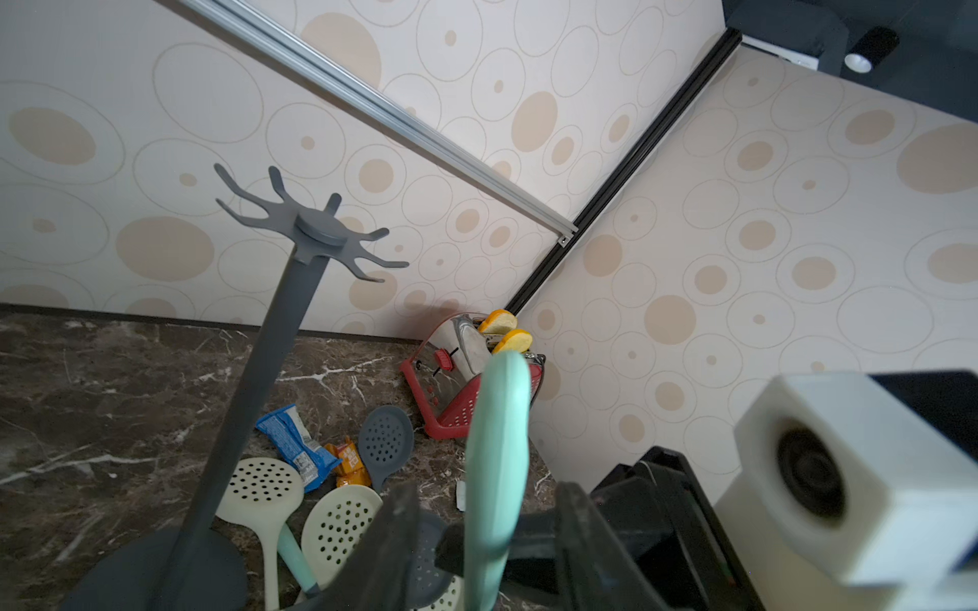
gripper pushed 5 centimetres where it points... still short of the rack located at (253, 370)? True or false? True
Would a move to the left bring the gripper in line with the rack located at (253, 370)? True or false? True
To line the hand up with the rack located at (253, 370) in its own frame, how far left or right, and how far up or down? Left 14.5 centimetres and down 4.4 centimetres
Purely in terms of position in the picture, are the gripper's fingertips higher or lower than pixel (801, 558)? Higher
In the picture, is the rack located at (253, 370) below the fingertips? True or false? False
